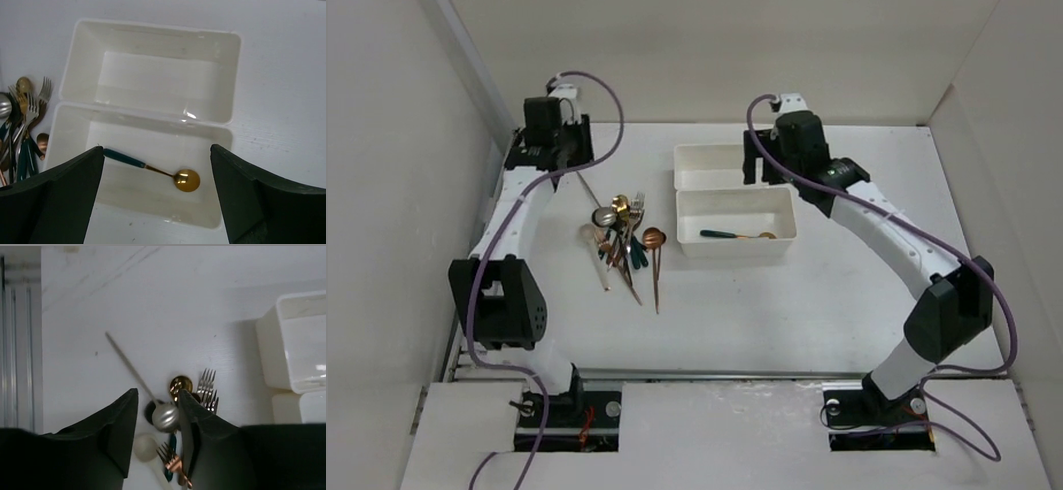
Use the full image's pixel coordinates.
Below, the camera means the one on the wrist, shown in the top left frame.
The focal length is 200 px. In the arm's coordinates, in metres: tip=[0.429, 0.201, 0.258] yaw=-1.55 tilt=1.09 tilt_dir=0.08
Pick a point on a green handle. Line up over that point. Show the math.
Green handle: at (125, 158)
Going straight down, the gripper lands at: (175, 159)
Offset right in the image ≈ -0.090 m
Offset up in the image ≈ 0.003 m
Image right, in the arm's axes = (cos(yaw), sin(yaw)) = (cos(-1.55), sin(-1.55)) = (0.021, -1.000)
Image up, in the arm's axes = (-sin(yaw), cos(yaw)) = (1.000, 0.021)
Move = offset right × image right + offset up × image up = -0.090 × (0.021, -1.000) + 0.003 × (1.000, 0.021) = (0.001, 0.090) m
Goal = tip + move = (0.429, 0.201) + (0.001, 0.090) = (0.430, 0.291) m
Distance to move = √(0.001² + 0.090²) = 0.090 m
Lined up before moving (within 0.02 m)? 0.090 ≥ 0.02, so no
